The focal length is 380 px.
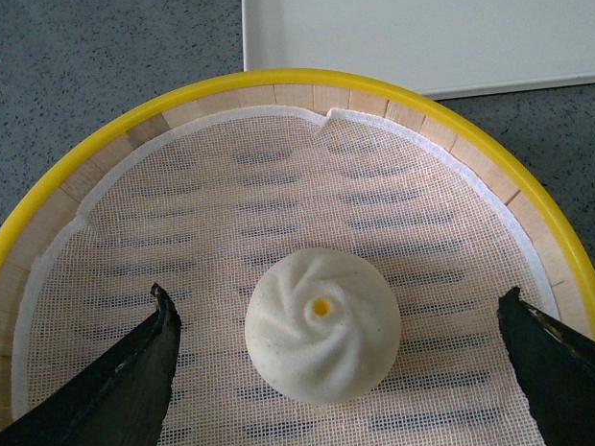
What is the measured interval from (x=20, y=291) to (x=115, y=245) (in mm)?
40

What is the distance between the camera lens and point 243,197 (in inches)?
7.23

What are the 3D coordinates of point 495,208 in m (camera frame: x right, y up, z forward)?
(0.082, 0.006, 0.157)

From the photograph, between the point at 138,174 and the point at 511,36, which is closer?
the point at 138,174

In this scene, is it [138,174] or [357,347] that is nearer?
[357,347]

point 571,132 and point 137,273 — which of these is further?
point 571,132

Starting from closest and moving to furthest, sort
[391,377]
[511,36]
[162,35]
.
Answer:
[391,377] < [511,36] < [162,35]

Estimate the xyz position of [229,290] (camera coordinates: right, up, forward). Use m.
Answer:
(-0.029, -0.029, 0.165)

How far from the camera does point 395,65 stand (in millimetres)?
250

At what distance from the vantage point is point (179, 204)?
182 millimetres

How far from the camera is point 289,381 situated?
0.124 metres

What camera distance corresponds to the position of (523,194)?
0.469ft

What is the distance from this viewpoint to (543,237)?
0.138 meters

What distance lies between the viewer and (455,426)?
137 millimetres

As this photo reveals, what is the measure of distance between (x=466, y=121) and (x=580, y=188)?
0.096m

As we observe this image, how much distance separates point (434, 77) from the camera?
242 millimetres

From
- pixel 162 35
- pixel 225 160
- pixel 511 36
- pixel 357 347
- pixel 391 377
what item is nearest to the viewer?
pixel 357 347

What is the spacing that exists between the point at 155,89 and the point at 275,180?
5.17 inches

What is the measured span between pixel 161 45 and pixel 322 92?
0.553ft

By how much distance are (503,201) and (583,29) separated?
0.198 meters

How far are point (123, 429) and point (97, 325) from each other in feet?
0.330

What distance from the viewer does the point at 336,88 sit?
6.70 inches

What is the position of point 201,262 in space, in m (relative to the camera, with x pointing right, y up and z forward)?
(-0.043, -0.018, 0.171)
